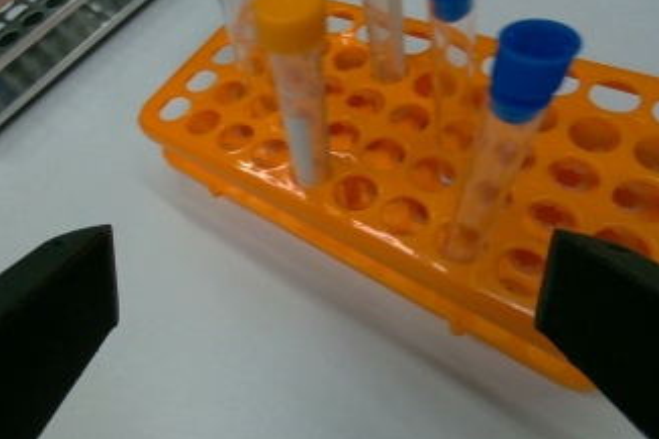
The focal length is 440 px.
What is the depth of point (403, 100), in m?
0.20
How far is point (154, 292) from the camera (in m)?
0.23
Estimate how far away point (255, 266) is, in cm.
22.6
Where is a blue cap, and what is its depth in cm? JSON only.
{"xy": [538, 41], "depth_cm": 9.6}
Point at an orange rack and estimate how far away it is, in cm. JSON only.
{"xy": [613, 183], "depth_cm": 15.9}
